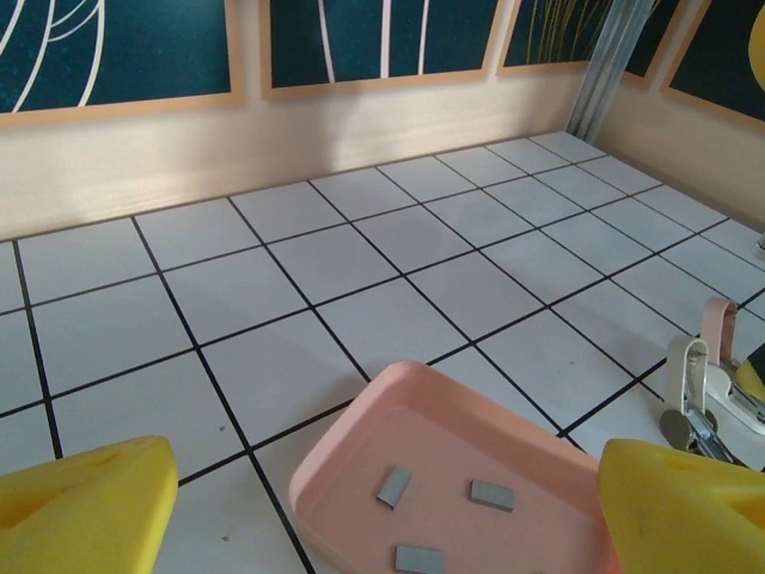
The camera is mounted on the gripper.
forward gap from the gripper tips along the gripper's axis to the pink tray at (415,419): 0.191 meters
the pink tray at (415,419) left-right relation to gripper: right
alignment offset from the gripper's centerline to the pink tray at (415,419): 0.022 meters to the right, then 0.159 meters down
